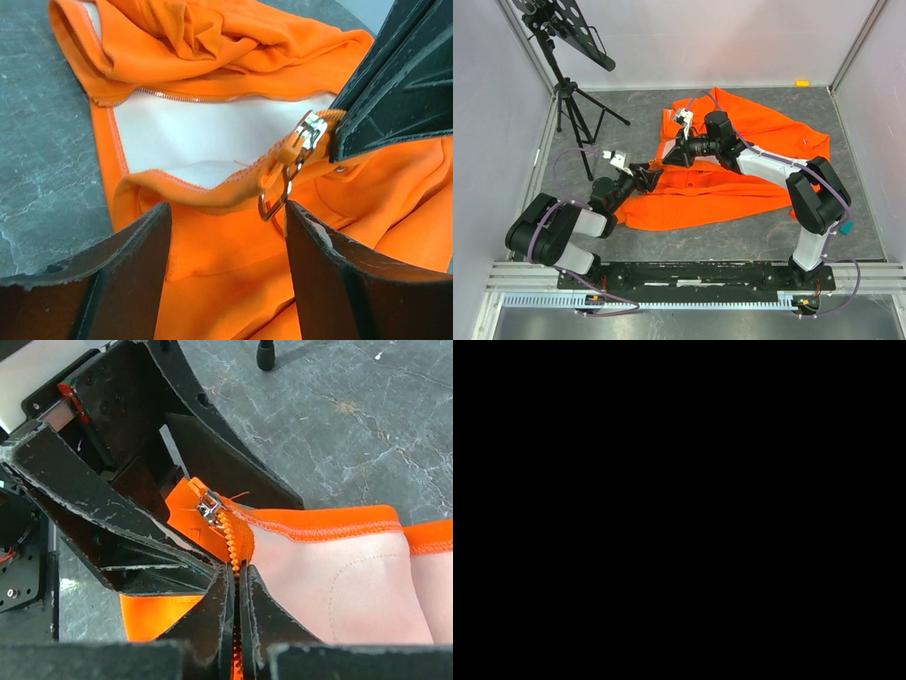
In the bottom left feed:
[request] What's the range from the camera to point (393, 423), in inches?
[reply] 12.3in.
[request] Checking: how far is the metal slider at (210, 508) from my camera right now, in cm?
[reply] 15.3cm.
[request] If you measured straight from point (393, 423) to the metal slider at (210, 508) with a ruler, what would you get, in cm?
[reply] They're about 22.5cm apart.
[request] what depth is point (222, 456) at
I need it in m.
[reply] Looks like 0.212m.
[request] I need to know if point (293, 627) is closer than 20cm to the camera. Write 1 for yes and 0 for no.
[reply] 1
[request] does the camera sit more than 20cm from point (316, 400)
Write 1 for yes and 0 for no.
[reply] 1
